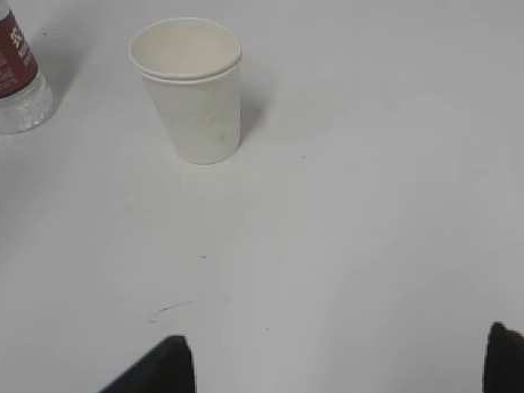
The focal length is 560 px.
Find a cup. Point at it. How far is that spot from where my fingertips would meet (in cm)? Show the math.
Where the fingertips would meet: at (340, 369), depth ≈ 12.1 cm
Cup: at (189, 90), depth ≈ 37.4 cm
Forward = object depth - fingertip depth = 37.4 - 12.1 = 25.3 cm
Right of the fingertips ≈ -10.3 cm
Down from the fingertips ≈ -13.3 cm
Total distance = √(forward² + right² + down²) = √(25.3² + (-10.3)² + (-13.3)²) = 30.4 cm
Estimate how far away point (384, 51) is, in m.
0.548
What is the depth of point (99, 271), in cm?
39.0
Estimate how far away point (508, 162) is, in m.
0.464
